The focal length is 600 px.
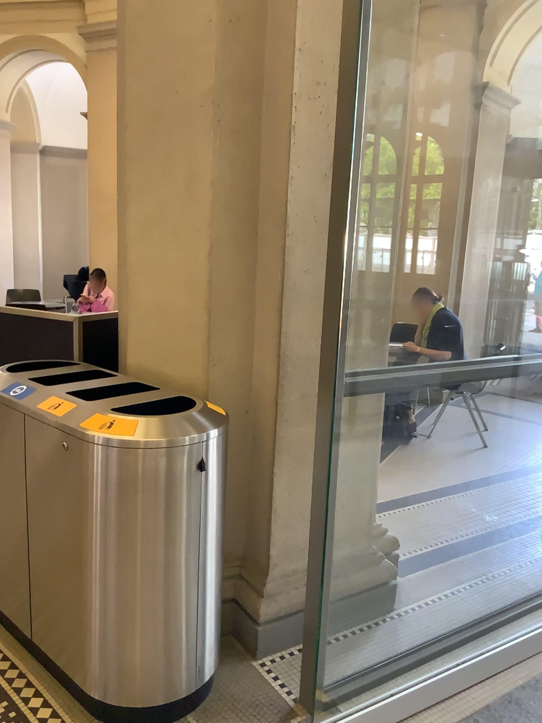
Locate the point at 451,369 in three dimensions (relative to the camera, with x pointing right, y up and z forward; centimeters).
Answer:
(65, -4, 217)

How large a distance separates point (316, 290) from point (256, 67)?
2.70 ft

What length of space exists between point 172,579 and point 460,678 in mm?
1135

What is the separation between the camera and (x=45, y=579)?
6.80ft

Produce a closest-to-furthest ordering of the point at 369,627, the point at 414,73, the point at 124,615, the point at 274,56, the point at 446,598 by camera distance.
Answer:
the point at 124,615, the point at 274,56, the point at 414,73, the point at 369,627, the point at 446,598

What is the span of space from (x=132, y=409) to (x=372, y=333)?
1.02m

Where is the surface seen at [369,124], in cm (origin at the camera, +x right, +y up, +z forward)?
(37, 88, 226)

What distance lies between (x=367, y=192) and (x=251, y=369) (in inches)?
32.2

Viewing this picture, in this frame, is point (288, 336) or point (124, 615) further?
point (288, 336)

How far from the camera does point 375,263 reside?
7.82 ft

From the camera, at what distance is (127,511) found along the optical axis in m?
1.79

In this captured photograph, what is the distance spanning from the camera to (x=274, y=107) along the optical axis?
2.12 m

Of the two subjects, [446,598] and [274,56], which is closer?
[274,56]

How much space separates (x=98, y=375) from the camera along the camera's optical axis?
250 centimetres

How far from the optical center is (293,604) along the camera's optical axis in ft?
7.73

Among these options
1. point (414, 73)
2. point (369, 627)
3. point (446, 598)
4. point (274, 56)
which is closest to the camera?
point (274, 56)

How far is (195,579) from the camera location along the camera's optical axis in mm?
1921

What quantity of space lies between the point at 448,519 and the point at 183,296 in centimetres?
222

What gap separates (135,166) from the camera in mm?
2441

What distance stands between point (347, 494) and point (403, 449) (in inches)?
96.1

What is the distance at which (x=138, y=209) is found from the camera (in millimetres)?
2471

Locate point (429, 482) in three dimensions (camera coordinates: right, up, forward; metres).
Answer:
(1.08, -0.85, 4.14)
